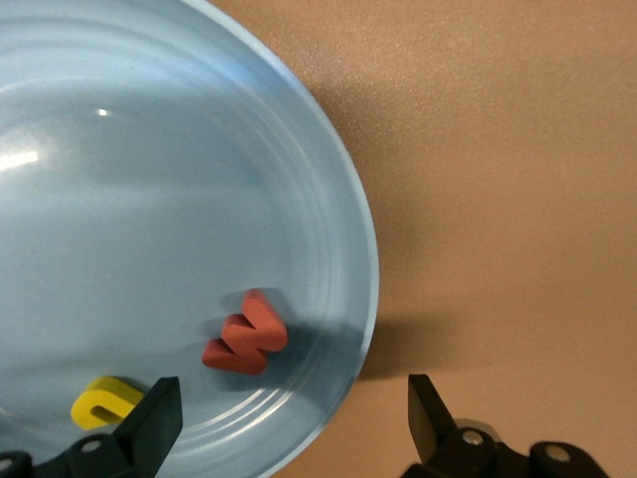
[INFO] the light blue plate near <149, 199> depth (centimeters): 13.7
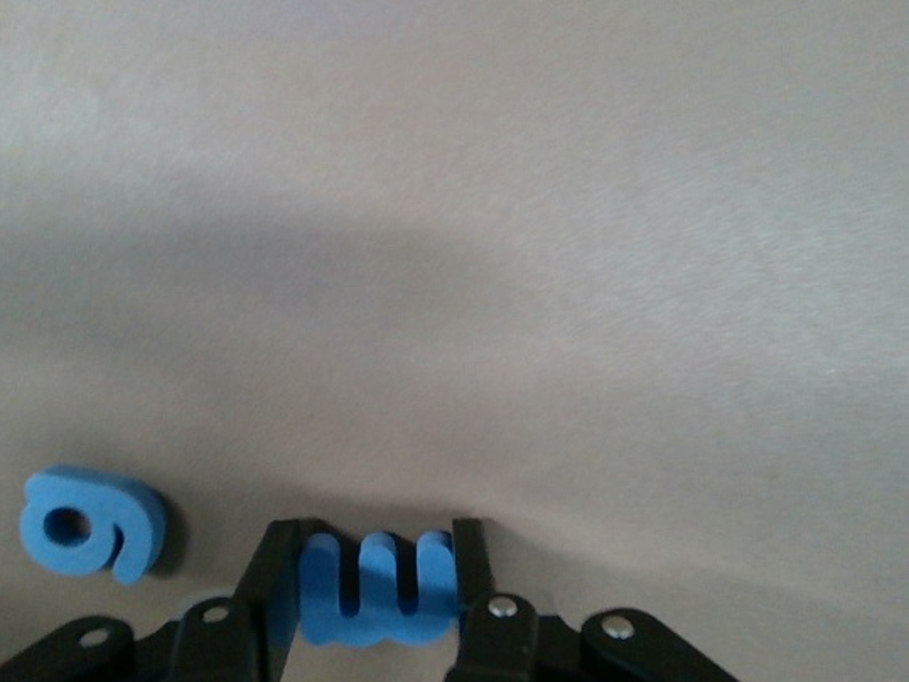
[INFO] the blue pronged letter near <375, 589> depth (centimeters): 14.5
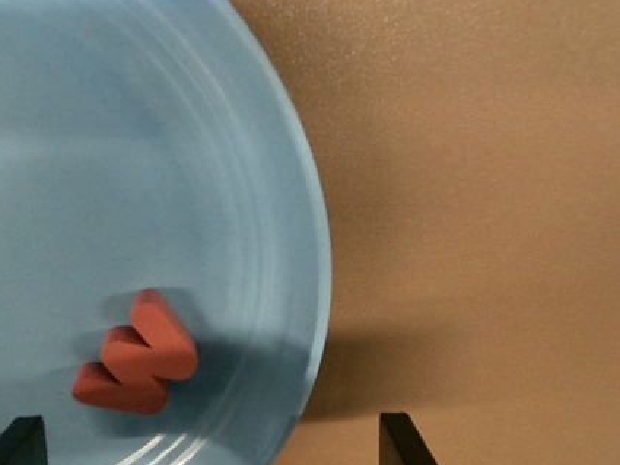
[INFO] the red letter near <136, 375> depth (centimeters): 15.0
